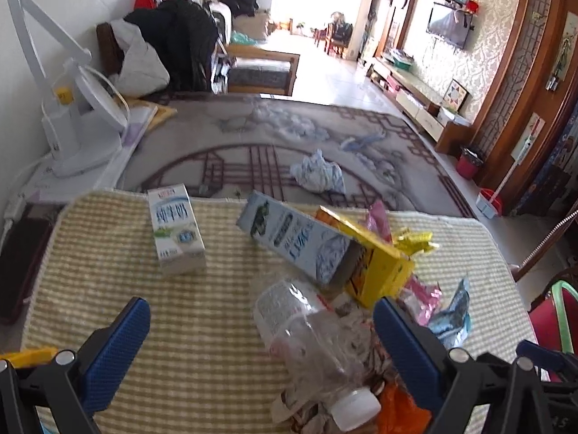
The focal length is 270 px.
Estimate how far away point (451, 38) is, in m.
2.010
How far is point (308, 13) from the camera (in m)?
3.917
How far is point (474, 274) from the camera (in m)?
0.351
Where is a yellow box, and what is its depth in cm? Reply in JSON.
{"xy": [383, 270], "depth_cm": 22.4}
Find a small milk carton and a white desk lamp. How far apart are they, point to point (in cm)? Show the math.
Small milk carton: pixel (178, 240), depth: about 29.0 cm
White desk lamp: pixel (85, 142), depth: about 40.4 cm
Gap across the image: about 28.1 cm
Depth gap = 40.4 - 29.0 = 11.4 cm
Distance = sqrt(gap across the image^2 + depth gap^2) = sqrt(28.1^2 + 11.4^2) = 30.3 cm
